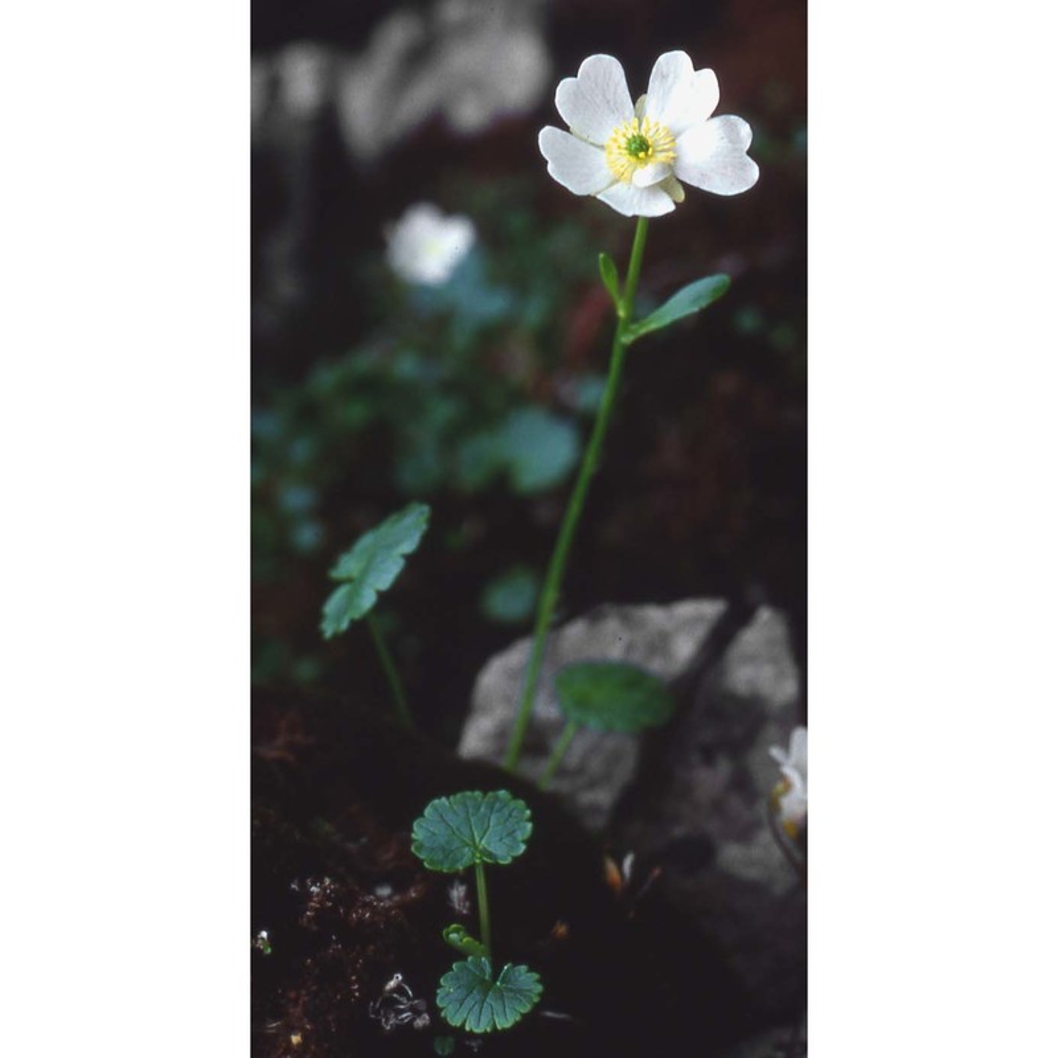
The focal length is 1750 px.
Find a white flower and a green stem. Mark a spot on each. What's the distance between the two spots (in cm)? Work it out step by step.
White flower: pixel (646, 136), depth ≈ 18.4 cm
Green stem: pixel (575, 503), depth ≈ 21.0 cm
Gap in the image plane ≈ 3.9 cm
Depth gap = 21.0 − 18.4 = 2.6 cm
Distance = √(gap in the image plane² + depth gap²) = √(3.9² + 2.6²) = 4.7 cm
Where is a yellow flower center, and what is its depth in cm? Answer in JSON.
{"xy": [638, 147], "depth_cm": 18.3}
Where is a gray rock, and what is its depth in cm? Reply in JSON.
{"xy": [565, 647], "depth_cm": 24.4}
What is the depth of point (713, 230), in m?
0.30
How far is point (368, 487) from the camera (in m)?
0.30
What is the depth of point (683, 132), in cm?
18.4
